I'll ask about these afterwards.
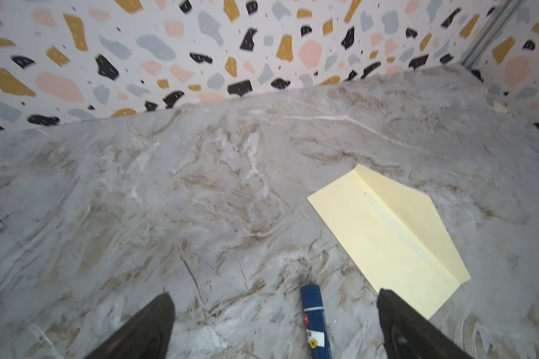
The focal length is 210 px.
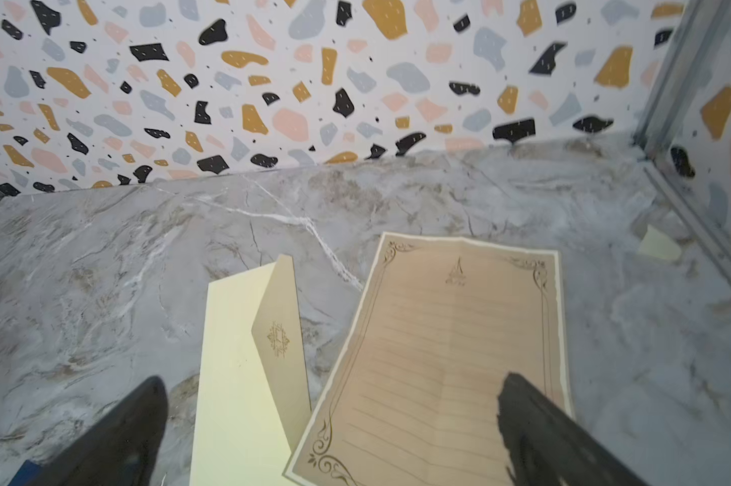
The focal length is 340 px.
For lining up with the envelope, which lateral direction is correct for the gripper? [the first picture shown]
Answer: right
